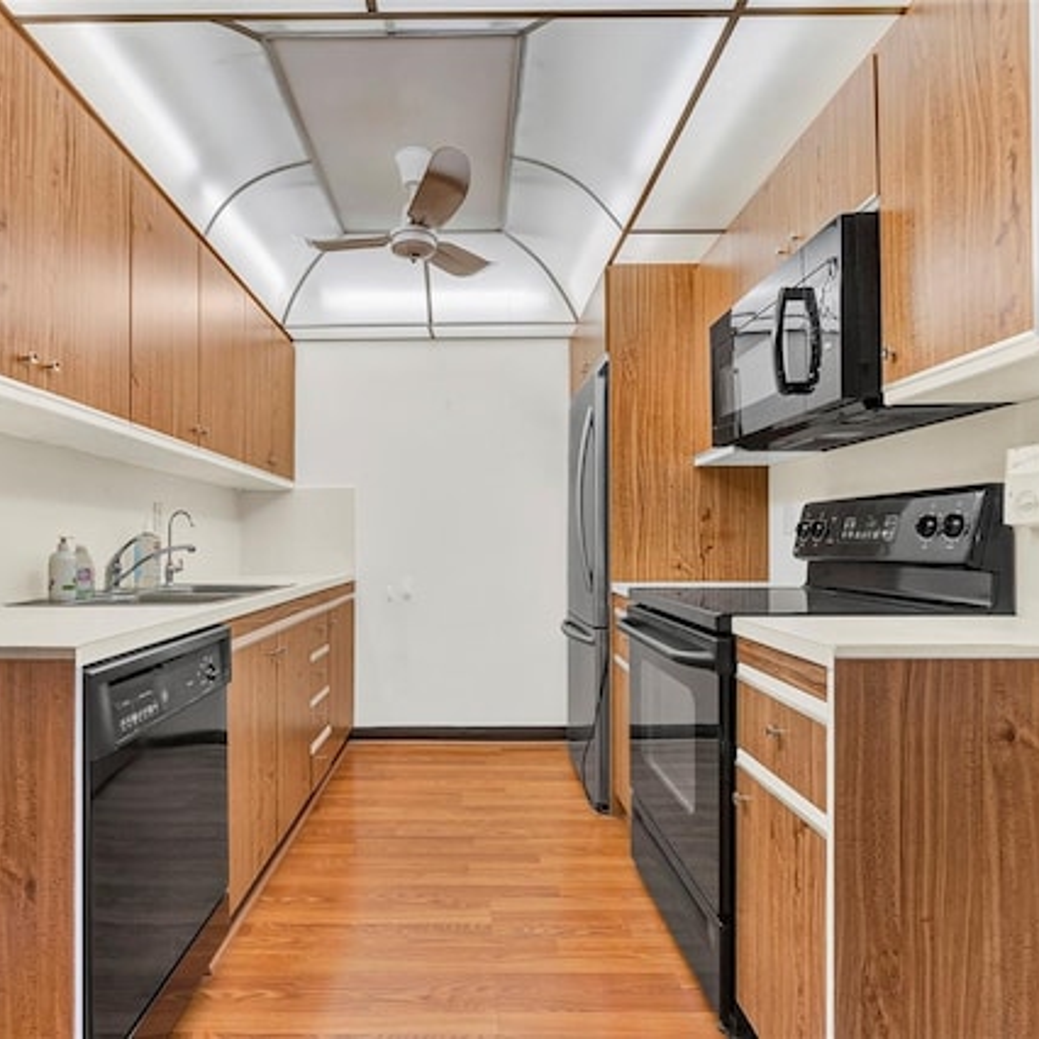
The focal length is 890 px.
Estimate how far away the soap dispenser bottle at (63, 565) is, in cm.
250.0
